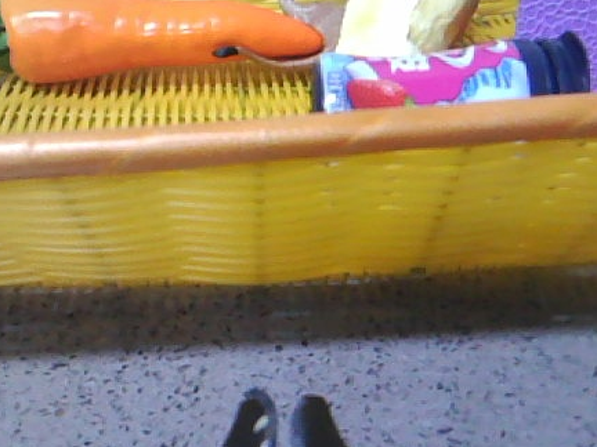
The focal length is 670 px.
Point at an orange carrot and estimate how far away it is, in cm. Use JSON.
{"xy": [71, 33], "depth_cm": 29.7}
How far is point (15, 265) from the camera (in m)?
0.177
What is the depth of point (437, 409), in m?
0.169
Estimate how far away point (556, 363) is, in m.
0.181
